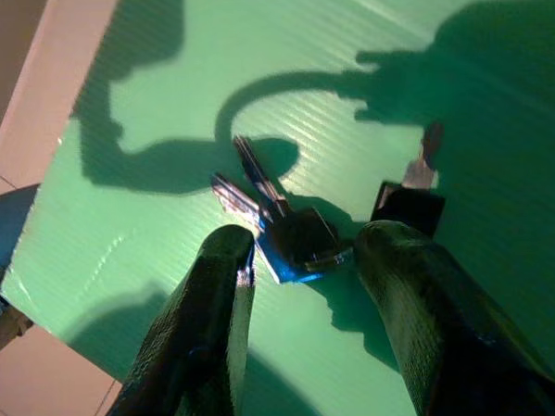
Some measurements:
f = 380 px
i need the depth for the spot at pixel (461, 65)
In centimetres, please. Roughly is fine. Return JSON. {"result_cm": 12}
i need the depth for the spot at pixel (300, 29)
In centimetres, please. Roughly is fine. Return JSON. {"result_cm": 13}
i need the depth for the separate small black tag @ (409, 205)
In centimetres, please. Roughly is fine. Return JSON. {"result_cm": 13}
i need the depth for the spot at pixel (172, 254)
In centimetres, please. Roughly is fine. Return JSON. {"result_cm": 15}
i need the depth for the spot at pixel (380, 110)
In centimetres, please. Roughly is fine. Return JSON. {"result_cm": 13}
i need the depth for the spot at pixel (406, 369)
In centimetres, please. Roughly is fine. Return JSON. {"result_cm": 8}
